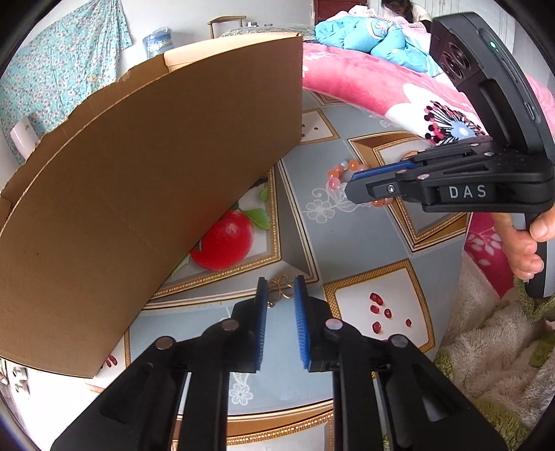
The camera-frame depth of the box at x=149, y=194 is 0.091 m.
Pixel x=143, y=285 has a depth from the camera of 0.115 m.
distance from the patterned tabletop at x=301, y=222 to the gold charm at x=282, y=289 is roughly 0.052 m
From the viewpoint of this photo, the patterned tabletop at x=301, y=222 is 0.154 m away.
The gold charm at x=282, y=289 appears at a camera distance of 0.128 m.
